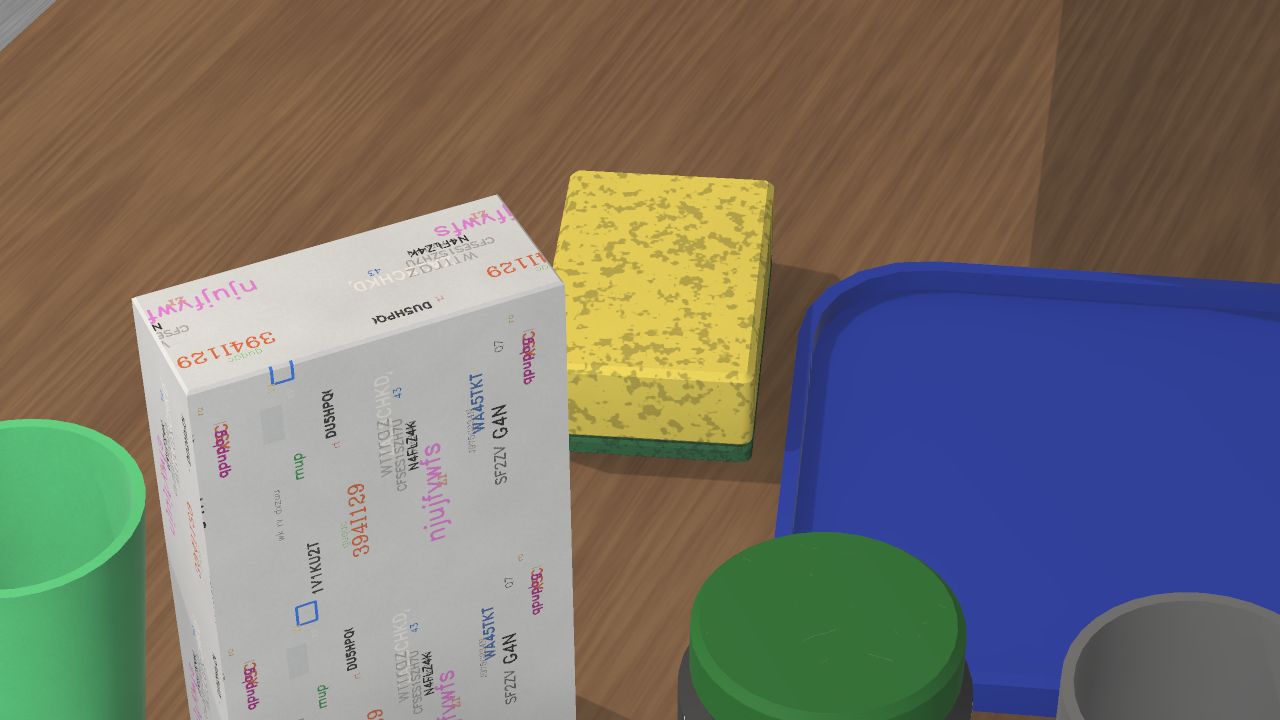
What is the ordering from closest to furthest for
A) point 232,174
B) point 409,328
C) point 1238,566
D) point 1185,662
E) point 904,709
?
point 904,709 → point 409,328 → point 1185,662 → point 1238,566 → point 232,174

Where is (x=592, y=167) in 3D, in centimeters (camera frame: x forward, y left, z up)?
(102.1, 1.6, 6.4)

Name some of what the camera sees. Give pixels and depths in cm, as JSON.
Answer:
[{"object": "sponge", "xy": [665, 312], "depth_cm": 90.7}]

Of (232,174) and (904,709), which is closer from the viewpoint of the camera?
(904,709)

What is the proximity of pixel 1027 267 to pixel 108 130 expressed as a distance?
0.315 m

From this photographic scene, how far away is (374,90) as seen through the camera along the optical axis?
1.056 m

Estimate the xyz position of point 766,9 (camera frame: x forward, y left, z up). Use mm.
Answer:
(1094, -45, 125)

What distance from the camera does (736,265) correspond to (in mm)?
925

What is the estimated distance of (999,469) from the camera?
0.898 meters

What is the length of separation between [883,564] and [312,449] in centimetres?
13.6

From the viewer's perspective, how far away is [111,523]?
0.786m

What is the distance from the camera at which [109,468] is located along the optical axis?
0.776 m

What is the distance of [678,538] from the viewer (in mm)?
881

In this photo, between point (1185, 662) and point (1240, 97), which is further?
point (1240, 97)

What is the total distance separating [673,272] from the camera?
3.026 ft

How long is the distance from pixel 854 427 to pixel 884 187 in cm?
12.6

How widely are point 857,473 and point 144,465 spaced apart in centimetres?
21.0

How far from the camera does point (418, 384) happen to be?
709 millimetres
